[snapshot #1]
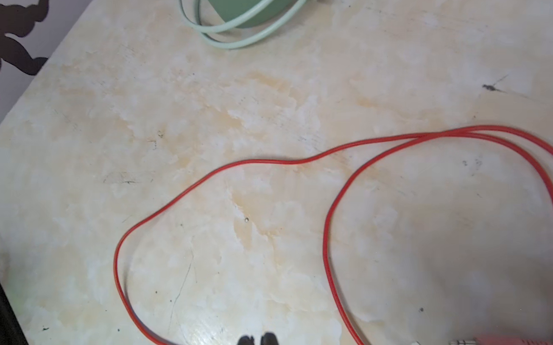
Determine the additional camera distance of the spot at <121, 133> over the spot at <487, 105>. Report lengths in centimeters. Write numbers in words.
Ten centimetres
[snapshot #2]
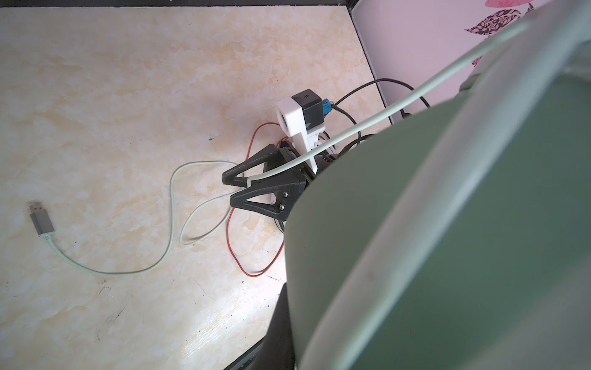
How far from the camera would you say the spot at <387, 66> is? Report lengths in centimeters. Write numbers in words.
Seventy-two centimetres
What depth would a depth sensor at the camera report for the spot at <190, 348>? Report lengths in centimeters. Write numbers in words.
Thirty-eight centimetres
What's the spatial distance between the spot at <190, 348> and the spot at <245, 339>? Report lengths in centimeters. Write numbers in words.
Ten centimetres
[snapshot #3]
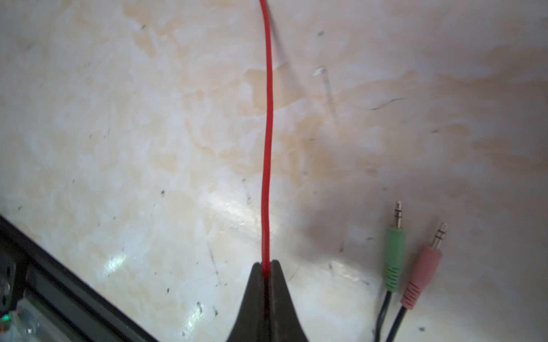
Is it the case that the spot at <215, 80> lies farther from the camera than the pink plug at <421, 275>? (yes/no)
Yes
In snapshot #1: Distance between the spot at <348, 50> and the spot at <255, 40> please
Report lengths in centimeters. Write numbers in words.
Nine centimetres
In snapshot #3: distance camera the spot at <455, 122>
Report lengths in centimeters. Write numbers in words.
Ten centimetres
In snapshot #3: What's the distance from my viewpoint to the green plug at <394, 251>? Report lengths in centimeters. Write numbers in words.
Eleven centimetres
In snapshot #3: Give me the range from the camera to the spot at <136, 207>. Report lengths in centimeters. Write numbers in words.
Seventeen centimetres
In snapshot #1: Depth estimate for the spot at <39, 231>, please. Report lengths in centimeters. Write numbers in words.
Thirty-one centimetres
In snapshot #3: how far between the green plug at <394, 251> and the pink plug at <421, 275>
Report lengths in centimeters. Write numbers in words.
Two centimetres
